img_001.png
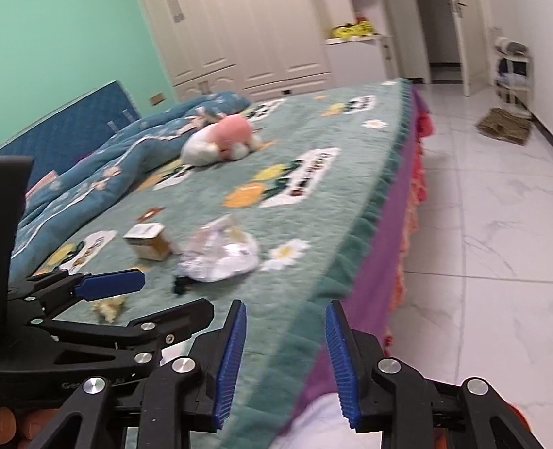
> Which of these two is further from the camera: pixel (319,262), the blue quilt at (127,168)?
From the camera's viewpoint, the farther of pixel (319,262) and the blue quilt at (127,168) is the blue quilt at (127,168).
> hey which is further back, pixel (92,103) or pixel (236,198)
Of the pair pixel (92,103) and pixel (236,198), the one farther out is pixel (92,103).
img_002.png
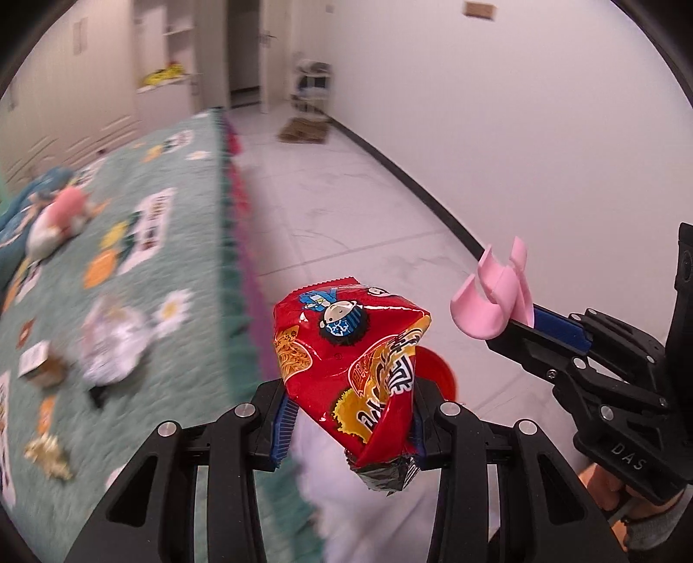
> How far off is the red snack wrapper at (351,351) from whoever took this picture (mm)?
From the lens, the red snack wrapper at (351,351) is about 94 millimeters away.
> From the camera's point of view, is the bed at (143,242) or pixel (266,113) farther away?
Of pixel (266,113) and the bed at (143,242), the camera is farther from pixel (266,113).
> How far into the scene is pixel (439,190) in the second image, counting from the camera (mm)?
The camera's distance to pixel (439,190) in the second image comes out to 1281 millimeters.
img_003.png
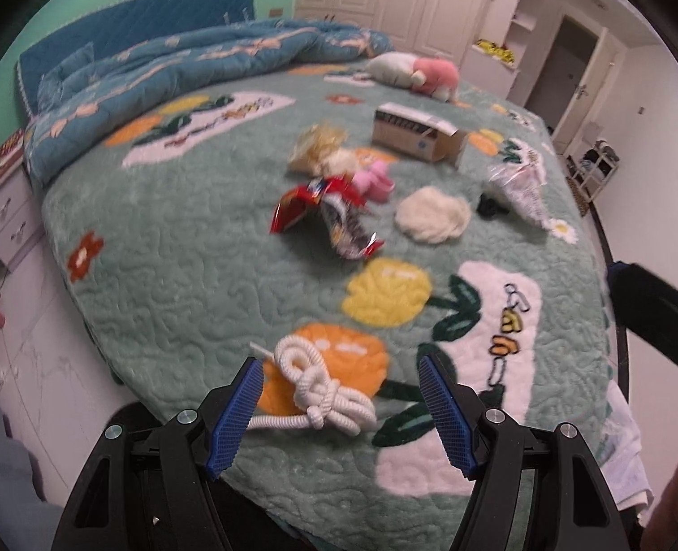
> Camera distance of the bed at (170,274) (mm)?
From the lens, the bed at (170,274) is about 218 millimeters away.
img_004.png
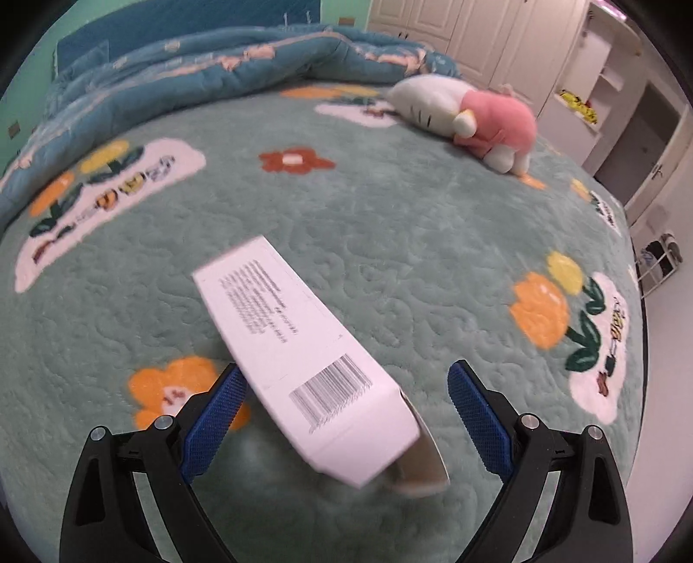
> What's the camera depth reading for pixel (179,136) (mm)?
Pixel (179,136) is at a depth of 296 millimeters.
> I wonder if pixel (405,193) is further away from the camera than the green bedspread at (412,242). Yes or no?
Yes.
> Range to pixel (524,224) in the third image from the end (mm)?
Along the camera's viewing axis, pixel (524,224) in the third image from the end is 876 millimeters out.
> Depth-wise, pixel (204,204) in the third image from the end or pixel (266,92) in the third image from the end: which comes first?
When pixel (204,204) in the third image from the end and pixel (266,92) in the third image from the end are compared by distance to the camera, the closer is pixel (204,204) in the third image from the end.
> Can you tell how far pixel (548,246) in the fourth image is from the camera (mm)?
The camera's distance to pixel (548,246) in the fourth image comes out to 265 millimeters.
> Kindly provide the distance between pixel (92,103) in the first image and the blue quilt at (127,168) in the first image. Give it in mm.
A straight line from pixel (92,103) in the first image to the blue quilt at (127,168) in the first image would be 1525 millimeters long.
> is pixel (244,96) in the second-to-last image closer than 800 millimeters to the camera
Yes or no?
Yes.
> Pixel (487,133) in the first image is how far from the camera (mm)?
The distance from the camera to pixel (487,133) in the first image is 1660 millimeters.
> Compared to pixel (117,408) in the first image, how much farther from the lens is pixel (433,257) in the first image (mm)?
The camera's distance to pixel (433,257) in the first image is greater than its distance to pixel (117,408) in the first image by 940 millimeters.
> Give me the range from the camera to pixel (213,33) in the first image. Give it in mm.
The z-distance from the camera to pixel (213,33) in the first image is 2202 millimeters.
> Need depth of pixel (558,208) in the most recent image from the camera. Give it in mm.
The camera is separated from pixel (558,208) in the most recent image by 334 millimeters.
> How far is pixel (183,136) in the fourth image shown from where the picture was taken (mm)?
The range from the camera to pixel (183,136) in the fourth image shown is 296 millimeters.
